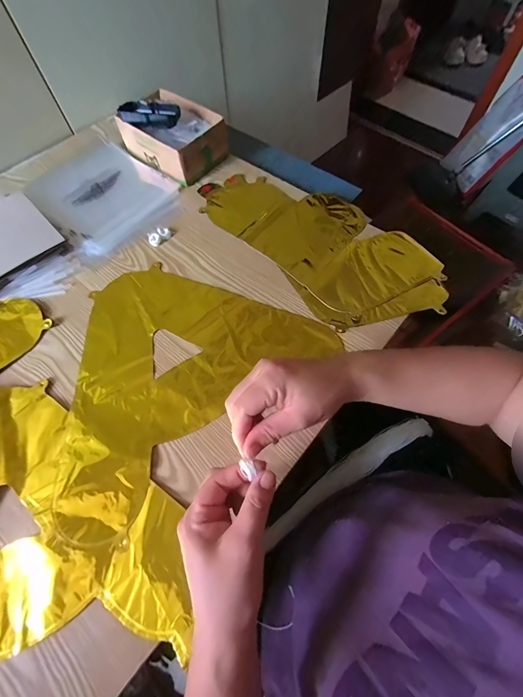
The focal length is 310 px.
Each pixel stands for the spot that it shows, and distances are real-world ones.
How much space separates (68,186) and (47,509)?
56.0 centimetres

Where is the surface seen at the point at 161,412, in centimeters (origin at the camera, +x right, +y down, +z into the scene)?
(-13.0, 8.3, 39.7)

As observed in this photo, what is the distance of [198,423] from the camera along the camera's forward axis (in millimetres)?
389

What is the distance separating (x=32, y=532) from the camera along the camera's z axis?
336mm

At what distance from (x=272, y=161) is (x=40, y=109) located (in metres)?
0.492

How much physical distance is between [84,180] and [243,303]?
1.383 ft

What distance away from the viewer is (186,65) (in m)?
0.862

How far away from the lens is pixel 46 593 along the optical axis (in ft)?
1.036

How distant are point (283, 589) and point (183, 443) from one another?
24.8 cm

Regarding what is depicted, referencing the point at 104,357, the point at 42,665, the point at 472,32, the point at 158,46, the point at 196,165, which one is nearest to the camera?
the point at 42,665

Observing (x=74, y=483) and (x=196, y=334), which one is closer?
(x=74, y=483)

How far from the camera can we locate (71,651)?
297 millimetres

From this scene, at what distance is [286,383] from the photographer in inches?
9.73

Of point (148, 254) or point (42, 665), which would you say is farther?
point (148, 254)

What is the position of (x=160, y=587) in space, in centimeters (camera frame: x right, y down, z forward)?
(-10.2, 24.2, 31.0)

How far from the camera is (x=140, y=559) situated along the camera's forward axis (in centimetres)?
32.4

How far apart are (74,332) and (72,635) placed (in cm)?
36.0

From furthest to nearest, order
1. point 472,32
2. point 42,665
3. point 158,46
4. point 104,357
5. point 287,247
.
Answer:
point 472,32, point 158,46, point 287,247, point 104,357, point 42,665

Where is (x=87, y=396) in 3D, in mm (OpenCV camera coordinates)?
(-233, 64, 410)

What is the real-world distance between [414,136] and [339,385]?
252.5 cm

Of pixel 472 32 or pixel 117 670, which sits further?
pixel 472 32

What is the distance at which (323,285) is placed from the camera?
1.559 ft

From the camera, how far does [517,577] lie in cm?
19.0
